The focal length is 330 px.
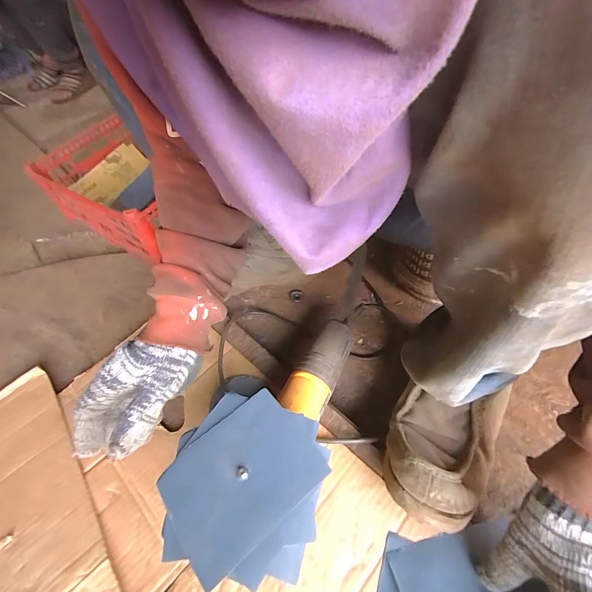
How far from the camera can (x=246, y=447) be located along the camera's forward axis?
337 millimetres

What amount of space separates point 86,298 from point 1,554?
0.403 m

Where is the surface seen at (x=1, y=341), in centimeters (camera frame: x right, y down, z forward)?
(-54.1, 8.4, 60.2)

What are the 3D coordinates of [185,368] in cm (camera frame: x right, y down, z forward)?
(-11.1, 7.3, 32.9)

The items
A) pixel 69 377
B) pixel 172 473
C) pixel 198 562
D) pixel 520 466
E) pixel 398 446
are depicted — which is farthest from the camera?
pixel 69 377

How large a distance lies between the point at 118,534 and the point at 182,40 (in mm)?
478

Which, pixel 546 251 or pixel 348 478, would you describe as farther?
pixel 348 478

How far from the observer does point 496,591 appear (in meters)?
0.304

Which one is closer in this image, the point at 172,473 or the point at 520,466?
the point at 172,473

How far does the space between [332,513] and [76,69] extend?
6.336 feet

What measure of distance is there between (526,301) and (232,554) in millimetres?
303

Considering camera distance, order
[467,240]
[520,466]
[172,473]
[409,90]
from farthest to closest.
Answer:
[520,466] > [172,473] > [467,240] > [409,90]

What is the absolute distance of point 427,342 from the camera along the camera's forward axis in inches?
13.82

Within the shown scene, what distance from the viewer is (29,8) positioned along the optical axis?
116.0 cm

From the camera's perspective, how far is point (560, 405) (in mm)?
457

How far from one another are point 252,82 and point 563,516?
375 millimetres

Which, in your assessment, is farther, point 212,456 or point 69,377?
point 69,377

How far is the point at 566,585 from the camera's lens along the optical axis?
0.250 m

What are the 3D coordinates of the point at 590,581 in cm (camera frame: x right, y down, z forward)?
(21.7, 21.0, 24.1)

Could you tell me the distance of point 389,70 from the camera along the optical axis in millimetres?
110

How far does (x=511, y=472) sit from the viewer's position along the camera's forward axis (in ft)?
1.353

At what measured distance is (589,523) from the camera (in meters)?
0.255

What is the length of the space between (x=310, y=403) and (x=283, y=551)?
0.153 meters
